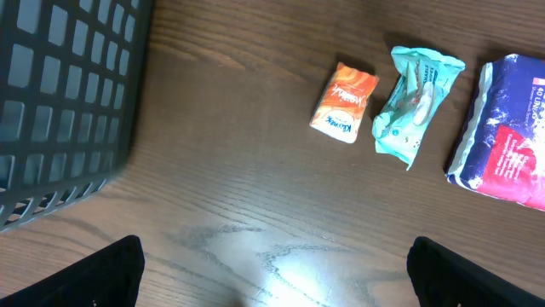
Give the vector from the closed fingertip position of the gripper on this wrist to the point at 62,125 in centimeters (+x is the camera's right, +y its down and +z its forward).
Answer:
(-16.5, -5.6, 11.9)

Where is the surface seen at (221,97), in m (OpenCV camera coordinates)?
(-0.064, -0.068, 0.332)

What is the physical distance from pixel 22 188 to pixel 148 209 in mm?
162

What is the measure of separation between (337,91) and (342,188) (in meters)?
0.111

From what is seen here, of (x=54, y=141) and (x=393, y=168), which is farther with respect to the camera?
(x=393, y=168)

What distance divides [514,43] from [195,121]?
370 millimetres

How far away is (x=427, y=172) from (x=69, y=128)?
354 mm

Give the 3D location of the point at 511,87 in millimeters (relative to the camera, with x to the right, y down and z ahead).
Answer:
(217, -61, 250)

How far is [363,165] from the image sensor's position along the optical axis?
31.8 cm

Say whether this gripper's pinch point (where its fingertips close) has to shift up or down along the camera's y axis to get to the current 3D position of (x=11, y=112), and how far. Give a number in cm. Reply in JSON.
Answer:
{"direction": "up", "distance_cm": 6.0}

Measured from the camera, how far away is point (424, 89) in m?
0.269

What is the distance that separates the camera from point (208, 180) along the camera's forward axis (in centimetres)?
33.6

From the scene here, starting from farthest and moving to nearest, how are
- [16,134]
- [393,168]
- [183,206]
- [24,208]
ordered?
[183,206]
[393,168]
[24,208]
[16,134]

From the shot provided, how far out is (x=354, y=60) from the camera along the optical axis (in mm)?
317

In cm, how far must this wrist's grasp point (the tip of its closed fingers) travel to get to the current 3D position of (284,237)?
24.2

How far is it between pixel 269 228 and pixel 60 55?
10.05 inches

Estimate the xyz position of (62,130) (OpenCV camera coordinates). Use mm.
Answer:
(-167, -18, 215)

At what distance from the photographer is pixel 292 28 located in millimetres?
323

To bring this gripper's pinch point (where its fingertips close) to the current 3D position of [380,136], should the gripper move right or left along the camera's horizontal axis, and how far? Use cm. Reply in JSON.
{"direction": "right", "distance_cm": 10.8}

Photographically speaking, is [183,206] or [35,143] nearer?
[35,143]

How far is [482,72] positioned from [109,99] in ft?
1.240

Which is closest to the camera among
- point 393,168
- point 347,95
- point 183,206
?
point 347,95

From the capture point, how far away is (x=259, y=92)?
32.8 cm

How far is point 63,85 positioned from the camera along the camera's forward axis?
207 mm

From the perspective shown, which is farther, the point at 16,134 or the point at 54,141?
the point at 54,141

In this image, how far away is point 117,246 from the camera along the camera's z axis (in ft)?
0.270

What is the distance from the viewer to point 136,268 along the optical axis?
0.092 meters
